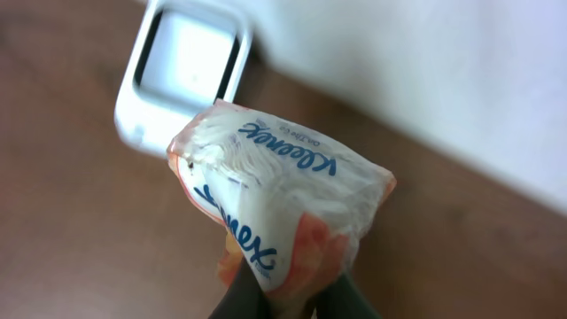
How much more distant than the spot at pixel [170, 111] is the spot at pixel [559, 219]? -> 170 millimeters
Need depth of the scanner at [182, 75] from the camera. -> 235 millimeters
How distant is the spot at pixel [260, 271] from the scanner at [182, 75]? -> 208 millimeters
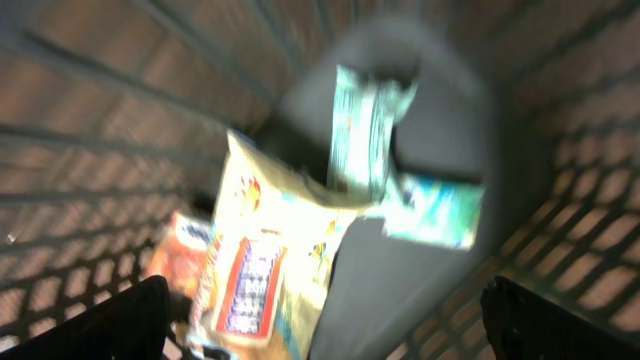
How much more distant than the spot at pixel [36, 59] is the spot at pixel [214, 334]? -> 163 millimeters
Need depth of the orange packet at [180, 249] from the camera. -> 305 millimeters
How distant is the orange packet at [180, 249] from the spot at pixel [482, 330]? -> 265 millimeters
